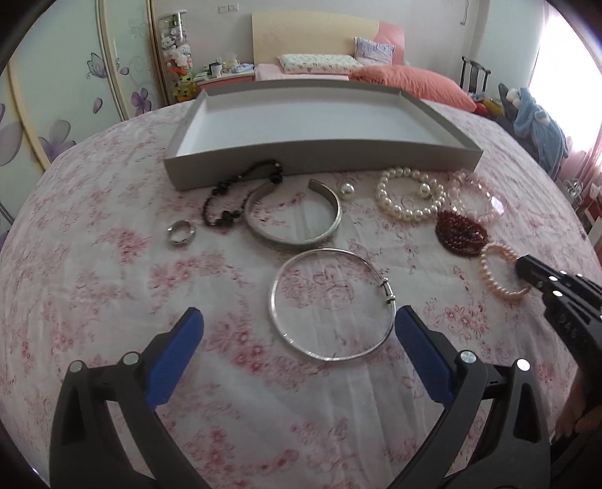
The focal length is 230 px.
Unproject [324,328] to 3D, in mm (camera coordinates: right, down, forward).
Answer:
(13, 44, 118)

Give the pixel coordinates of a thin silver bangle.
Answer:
(331, 305)

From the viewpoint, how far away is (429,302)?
125 mm

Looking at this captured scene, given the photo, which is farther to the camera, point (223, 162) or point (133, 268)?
point (223, 162)

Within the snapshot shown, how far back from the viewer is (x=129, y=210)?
16.6cm

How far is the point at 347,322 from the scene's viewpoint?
120 mm

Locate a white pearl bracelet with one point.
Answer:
[410,196]

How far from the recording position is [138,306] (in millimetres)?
117

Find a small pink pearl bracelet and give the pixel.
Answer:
(500,271)

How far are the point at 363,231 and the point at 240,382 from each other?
12.3 centimetres

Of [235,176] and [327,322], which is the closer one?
[327,322]

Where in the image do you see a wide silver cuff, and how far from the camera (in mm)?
(297, 218), 161 mm

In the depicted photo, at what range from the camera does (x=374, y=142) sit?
0.169 metres

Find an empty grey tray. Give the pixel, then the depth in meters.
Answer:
(323, 166), 0.184 meters

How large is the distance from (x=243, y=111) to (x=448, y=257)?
298mm

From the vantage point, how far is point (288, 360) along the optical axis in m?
0.107

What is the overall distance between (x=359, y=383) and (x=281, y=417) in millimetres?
43

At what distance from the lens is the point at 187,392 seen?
9.2 centimetres

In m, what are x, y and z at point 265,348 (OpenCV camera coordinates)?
(-0.018, 0.053, 0.111)

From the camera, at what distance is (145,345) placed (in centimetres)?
10.4

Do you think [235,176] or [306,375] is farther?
[235,176]

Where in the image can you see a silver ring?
(181, 232)

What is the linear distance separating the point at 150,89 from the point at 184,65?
0.354 metres
